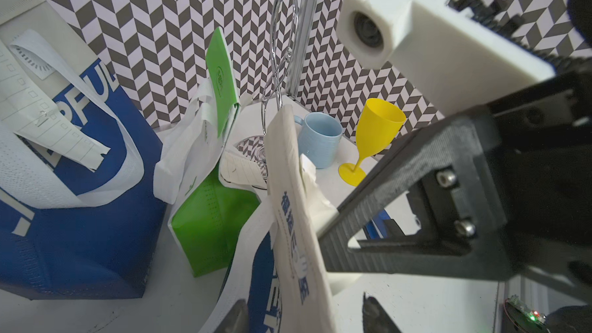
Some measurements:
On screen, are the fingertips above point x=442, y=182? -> no
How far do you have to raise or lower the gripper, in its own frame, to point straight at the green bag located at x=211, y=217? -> down by 5.9 cm
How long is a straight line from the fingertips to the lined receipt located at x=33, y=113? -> 25.0 cm
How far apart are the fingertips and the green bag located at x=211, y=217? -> 17.8 cm
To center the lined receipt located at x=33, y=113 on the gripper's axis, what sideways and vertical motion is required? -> left by 21.2 cm and up by 5.2 cm
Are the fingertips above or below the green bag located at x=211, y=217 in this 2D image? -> below
